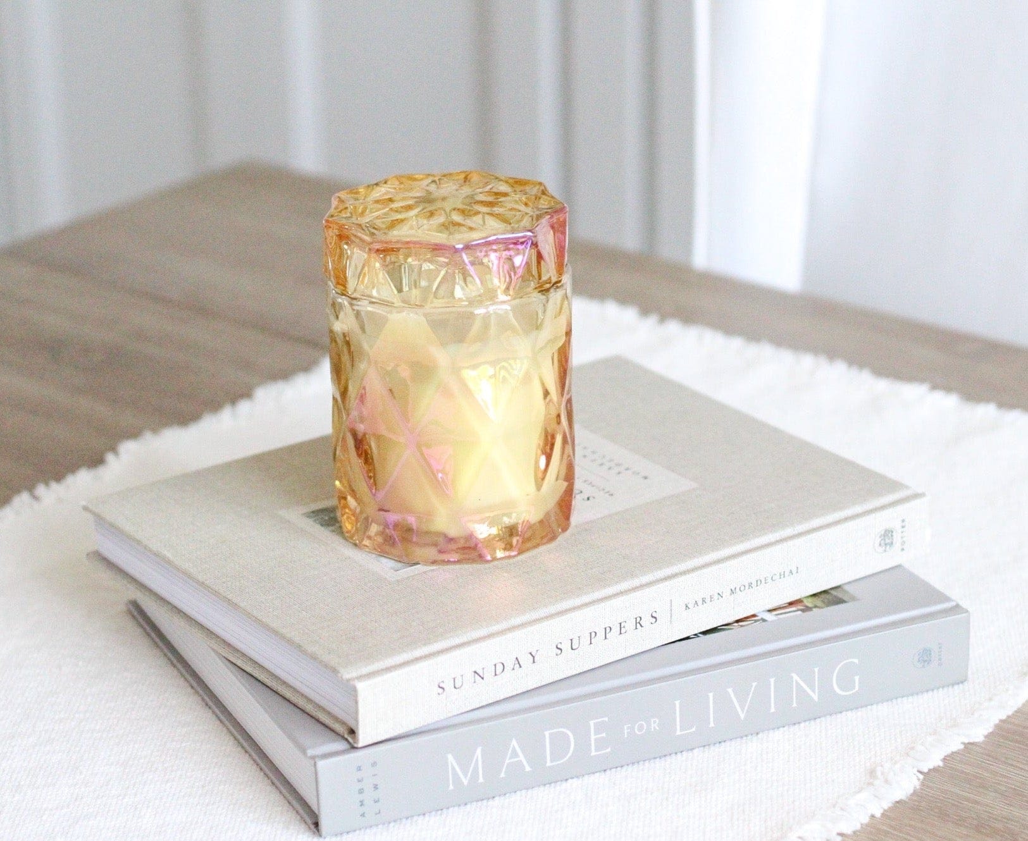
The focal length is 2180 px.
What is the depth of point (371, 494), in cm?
82.9
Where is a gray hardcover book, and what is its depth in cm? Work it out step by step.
Location: (520, 617)
Opposite edges: (119, 568), (921, 506)
Span in pixels = √((921 − 119)² + (568 − 506)²) = 804 px
Physical span ≈ 31.1 cm
Depth = focal length × physical span / span in pixels = 2180 × 31.1 / 804 = 84.3 cm
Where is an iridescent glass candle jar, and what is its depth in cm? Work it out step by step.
Location: (452, 366)
Opposite edges: (442, 175), (457, 560)
Span in pixels = √((457 − 442)² + (560 − 175)²) = 385 px
Physical span ≈ 14.4 cm
Depth = focal length × physical span / span in pixels = 2180 × 14.4 / 385 = 81.5 cm
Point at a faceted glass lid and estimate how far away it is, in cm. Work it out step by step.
Location: (446, 239)
Opposite edges: (325, 243), (565, 234)
Span in pixels = √((565 − 325)² + (243 − 234)²) = 240 px
Physical span ≈ 8.8 cm
Depth = focal length × physical span / span in pixels = 2180 × 8.8 / 240 = 79.9 cm
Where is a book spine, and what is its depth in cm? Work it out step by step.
Location: (636, 721)
Opposite edges: (322, 798), (965, 644)
Span in pixels = √((965 − 322)² + (798 − 644)²) = 661 px
Physical span ≈ 24.8 cm
Depth = focal length × physical span / span in pixels = 2180 × 24.8 / 661 = 81.8 cm
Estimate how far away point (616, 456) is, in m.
0.925
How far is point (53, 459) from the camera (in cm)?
111.3
